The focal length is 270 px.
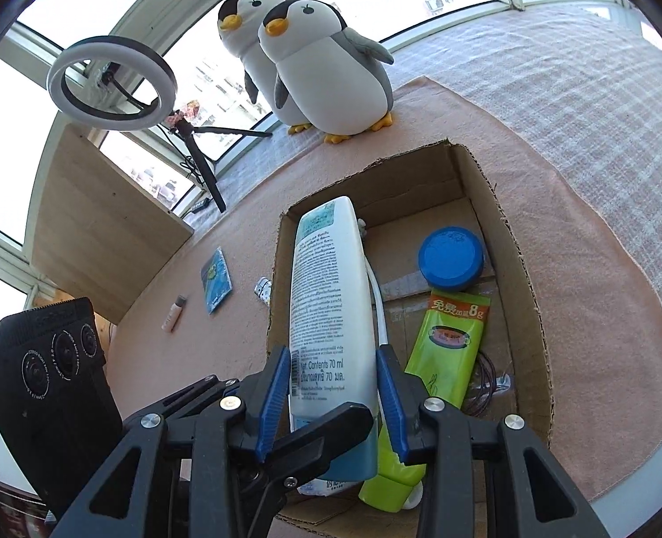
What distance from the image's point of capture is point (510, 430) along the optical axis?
2.27 inches

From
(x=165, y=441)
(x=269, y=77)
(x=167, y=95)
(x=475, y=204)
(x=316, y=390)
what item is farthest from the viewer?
(x=269, y=77)

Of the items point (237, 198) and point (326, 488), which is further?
point (237, 198)

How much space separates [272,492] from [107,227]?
2.222 feet

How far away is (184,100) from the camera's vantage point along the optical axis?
40.5 cm

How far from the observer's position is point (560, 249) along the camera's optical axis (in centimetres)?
15.4

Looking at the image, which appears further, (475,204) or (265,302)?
(265,302)

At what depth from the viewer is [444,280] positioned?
18.0 centimetres

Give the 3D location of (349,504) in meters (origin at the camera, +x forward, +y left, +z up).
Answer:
(0.149, -0.014, -0.176)

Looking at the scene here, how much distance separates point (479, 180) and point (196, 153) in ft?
1.543

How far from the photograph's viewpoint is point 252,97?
432 millimetres

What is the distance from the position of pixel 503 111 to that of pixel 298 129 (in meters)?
0.348

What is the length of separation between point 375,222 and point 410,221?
0.033 meters

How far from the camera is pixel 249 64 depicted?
0.342 metres

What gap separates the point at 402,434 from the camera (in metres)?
0.066

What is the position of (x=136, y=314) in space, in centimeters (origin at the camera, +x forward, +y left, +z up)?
(60.7, 53.3, -11.7)

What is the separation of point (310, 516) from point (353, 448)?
101mm

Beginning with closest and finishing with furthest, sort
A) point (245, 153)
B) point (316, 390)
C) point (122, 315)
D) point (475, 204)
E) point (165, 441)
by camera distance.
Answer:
point (165, 441) < point (316, 390) < point (475, 204) < point (245, 153) < point (122, 315)

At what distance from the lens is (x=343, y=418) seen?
8.6cm

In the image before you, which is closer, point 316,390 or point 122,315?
point 316,390

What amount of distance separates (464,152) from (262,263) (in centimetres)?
26.6

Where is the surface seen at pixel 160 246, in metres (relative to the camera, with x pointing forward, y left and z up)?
(0.547, 0.396, 0.056)

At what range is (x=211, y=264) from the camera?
0.414m
